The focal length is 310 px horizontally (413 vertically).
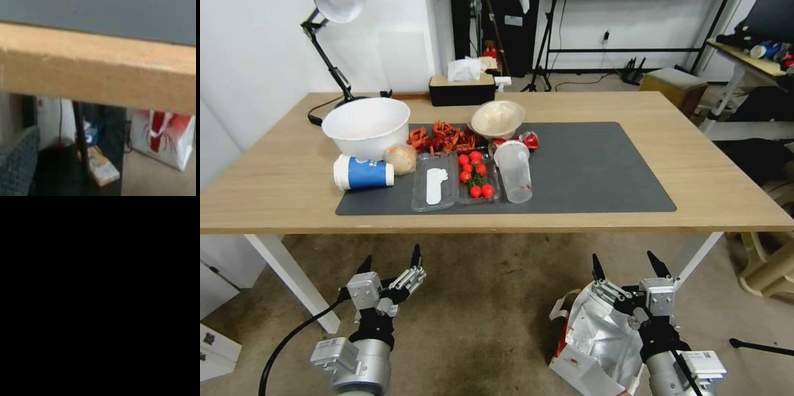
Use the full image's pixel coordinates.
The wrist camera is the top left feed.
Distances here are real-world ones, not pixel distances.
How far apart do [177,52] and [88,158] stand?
107.8 centimetres

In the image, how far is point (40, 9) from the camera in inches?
9.60

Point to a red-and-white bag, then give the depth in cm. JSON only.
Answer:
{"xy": [165, 137], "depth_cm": 135.5}

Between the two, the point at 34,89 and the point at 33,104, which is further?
the point at 33,104

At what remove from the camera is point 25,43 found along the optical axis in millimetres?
190

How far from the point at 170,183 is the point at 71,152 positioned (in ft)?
1.462

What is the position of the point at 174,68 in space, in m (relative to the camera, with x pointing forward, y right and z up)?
(0.176, 0.045, 0.013)

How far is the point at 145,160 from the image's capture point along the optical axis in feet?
4.670

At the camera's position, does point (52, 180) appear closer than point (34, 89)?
No

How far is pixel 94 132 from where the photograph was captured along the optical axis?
4.581ft

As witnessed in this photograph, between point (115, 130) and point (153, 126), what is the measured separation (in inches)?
7.33

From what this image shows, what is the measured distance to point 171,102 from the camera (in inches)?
7.05

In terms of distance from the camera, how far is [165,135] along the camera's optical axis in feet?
4.436

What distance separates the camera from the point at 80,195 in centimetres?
112.2

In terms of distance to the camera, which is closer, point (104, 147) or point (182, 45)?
point (182, 45)

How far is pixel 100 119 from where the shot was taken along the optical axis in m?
1.493

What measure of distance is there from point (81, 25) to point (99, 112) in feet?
4.349

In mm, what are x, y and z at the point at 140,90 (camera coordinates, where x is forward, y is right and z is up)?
(179, 25, 3)
